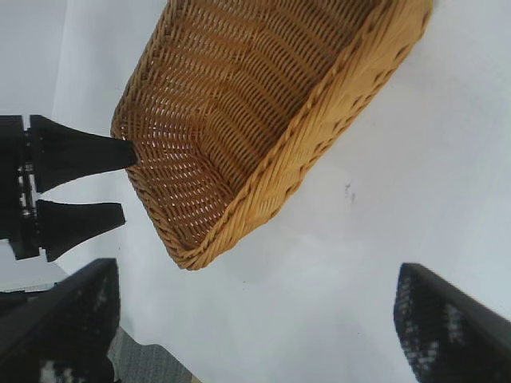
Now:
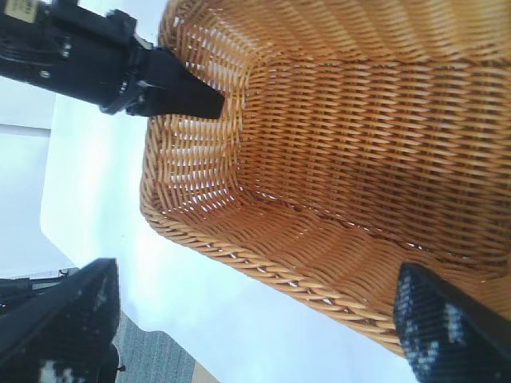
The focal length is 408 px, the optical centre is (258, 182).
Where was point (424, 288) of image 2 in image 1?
on the gripper
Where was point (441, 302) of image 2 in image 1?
on the gripper
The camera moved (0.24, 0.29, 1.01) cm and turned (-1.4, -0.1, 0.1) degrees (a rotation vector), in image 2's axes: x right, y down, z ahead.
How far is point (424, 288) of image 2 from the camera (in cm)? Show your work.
In image 1: it moves with the camera, so can't triangulate
Depth ≈ 10.4 cm
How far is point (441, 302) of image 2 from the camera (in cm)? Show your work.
In image 1: it moves with the camera, so can't triangulate
Depth ≈ 9.6 cm
